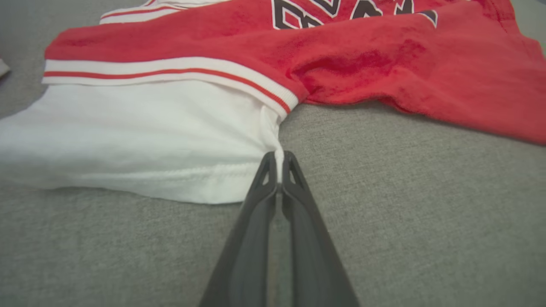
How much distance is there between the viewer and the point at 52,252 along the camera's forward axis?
85 millimetres

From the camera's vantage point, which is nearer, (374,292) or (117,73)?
(374,292)

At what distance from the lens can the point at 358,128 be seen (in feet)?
0.431

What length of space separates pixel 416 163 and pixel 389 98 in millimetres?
46

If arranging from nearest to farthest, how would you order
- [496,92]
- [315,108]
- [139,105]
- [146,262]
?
1. [146,262]
2. [139,105]
3. [315,108]
4. [496,92]

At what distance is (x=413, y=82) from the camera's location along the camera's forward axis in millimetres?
140

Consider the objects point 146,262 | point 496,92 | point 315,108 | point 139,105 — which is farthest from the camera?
point 496,92

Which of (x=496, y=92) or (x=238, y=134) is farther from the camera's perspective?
(x=496, y=92)

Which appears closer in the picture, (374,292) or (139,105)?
(374,292)

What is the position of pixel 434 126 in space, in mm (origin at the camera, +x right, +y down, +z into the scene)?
(109, -13, 138)

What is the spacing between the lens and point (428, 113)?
0.452 feet

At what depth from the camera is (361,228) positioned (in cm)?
10.5

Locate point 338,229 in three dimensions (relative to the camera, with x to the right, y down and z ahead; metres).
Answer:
(0.032, 0.042, 0.103)

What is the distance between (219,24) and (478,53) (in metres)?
0.239

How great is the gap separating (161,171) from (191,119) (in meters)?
0.031

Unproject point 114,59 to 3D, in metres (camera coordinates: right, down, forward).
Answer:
(-0.101, -0.054, 0.129)

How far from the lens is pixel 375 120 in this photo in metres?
0.136

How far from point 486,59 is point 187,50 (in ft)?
0.862

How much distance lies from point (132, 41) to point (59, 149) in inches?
3.23

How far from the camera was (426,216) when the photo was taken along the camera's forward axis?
0.111 metres

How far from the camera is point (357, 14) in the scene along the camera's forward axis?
180 millimetres

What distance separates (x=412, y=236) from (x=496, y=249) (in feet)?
0.171

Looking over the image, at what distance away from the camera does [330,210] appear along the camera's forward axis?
107 mm
